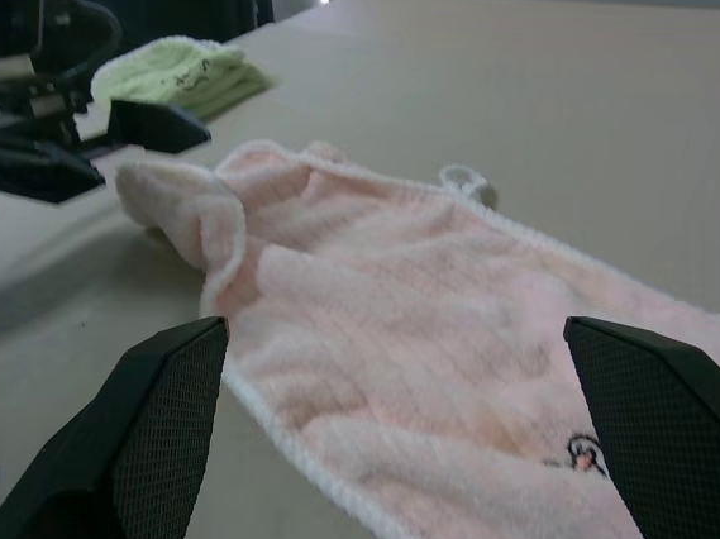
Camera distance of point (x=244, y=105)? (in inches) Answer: Roughly 21.6 inches.
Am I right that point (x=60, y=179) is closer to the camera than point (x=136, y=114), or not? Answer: Yep.
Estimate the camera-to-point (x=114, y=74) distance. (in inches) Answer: Roughly 22.4 inches.
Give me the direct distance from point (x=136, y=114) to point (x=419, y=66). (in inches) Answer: Roughly 13.6 inches.
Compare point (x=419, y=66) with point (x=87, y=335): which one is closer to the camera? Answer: Point (x=87, y=335).
